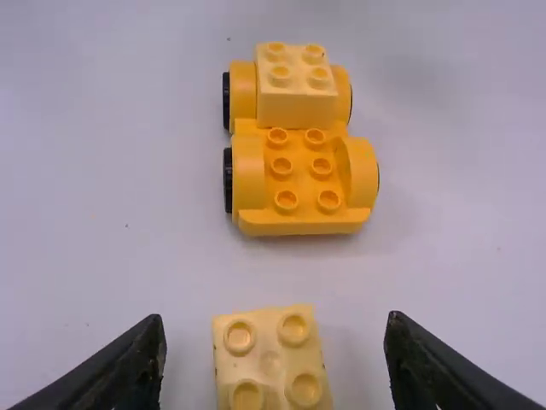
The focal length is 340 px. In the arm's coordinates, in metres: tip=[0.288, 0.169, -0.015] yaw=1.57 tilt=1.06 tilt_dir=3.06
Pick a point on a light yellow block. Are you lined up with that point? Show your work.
Light yellow block: pixel (268, 354)
Where the gripper would land if it went straight down: (274, 335)
Offset right in the picture ≈ -0.002 m
Offset up in the picture ≈ -0.005 m
Picture right, in the arm's axes = (cos(yaw), sin(yaw)) = (cos(1.57), sin(1.57)) = (0.001, 1.000)
Picture up, in the arm's axes = (-sin(yaw), cos(yaw)) = (-1.000, 0.001)
Move = offset right × picture right + offset up × picture up = -0.002 × (0.001, 1.000) + (-0.005) × (-1.000, 0.001) = (0.005, -0.002) m
New position = tip + move = (0.288, 0.169) + (0.005, -0.002) = (0.293, 0.167) m
Length of the move = √(0.005² + (-0.002)²) = 0.005 m
Lined up (within 0.02 m)? 0.005 < 0.02, so yes
